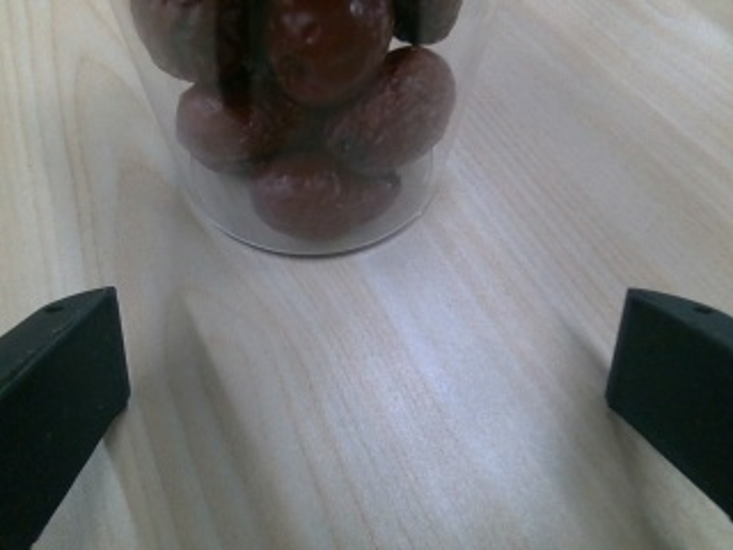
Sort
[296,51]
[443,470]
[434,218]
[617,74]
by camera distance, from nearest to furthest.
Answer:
1. [296,51]
2. [443,470]
3. [434,218]
4. [617,74]

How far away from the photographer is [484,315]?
0.348 feet

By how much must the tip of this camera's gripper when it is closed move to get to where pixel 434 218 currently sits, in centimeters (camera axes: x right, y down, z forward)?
(1.7, -1.9, 0.3)

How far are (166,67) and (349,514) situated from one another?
78 millimetres

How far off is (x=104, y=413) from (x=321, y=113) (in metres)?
0.058

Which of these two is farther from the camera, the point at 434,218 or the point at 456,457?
the point at 434,218

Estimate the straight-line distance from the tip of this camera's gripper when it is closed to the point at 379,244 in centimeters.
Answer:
1.4

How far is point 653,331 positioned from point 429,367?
0.039 m

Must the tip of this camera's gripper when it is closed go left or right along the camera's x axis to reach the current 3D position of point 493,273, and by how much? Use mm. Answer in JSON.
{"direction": "right", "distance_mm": 29}

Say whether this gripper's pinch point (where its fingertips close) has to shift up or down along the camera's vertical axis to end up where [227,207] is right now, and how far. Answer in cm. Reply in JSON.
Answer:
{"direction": "up", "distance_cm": 2.0}

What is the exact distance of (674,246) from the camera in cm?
11.8

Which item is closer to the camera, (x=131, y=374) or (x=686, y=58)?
(x=131, y=374)

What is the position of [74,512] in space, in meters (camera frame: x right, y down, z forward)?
(-0.051, 0.041, 0.082)

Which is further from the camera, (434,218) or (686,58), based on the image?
(686,58)

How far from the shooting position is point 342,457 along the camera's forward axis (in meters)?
0.090

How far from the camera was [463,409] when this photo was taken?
0.317 ft

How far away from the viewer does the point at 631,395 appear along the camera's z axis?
0.083 m

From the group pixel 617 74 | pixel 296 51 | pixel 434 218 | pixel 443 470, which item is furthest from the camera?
pixel 617 74

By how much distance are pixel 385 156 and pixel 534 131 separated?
2.31 inches

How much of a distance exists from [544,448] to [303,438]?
44 mm

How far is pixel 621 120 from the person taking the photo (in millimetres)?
135

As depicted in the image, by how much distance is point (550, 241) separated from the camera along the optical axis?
0.116 metres

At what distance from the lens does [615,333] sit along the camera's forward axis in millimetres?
107

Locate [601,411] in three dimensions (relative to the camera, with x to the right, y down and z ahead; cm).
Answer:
(4.4, 2.6, 9.9)

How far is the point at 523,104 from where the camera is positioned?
13.5 cm

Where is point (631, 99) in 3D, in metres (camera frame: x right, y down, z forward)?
(0.070, -0.047, 0.138)

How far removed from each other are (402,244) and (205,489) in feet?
0.208
